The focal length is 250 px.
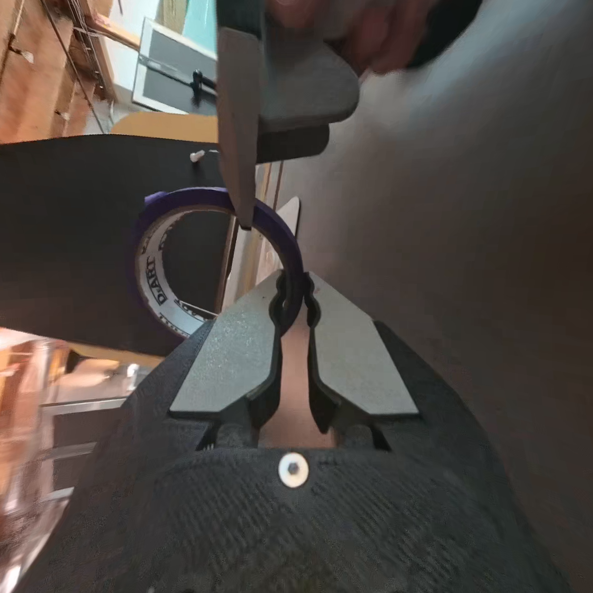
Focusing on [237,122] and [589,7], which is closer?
[237,122]

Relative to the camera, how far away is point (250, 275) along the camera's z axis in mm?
309

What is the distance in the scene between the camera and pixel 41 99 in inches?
151.26

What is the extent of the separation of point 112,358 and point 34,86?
6.09 meters

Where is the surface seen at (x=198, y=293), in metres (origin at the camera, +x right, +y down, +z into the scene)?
(-0.121, -0.003, 0.307)

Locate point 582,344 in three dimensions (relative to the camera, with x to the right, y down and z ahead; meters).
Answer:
(0.114, 0.019, 0.099)

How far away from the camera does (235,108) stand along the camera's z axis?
93 millimetres

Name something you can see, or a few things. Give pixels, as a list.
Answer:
- ring (179,205)

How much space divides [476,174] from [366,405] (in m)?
0.16

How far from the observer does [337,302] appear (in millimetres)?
105

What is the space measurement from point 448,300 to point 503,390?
0.177ft

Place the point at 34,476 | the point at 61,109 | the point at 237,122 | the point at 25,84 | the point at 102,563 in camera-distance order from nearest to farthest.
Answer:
the point at 102,563 < the point at 237,122 < the point at 25,84 < the point at 34,476 < the point at 61,109

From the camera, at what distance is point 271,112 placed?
0.10 metres

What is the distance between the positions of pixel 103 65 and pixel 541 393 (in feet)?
24.80

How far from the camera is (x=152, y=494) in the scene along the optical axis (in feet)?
0.15

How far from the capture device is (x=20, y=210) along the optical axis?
0.37m

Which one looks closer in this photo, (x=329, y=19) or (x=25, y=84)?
(x=329, y=19)

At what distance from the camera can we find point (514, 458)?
0.11 m
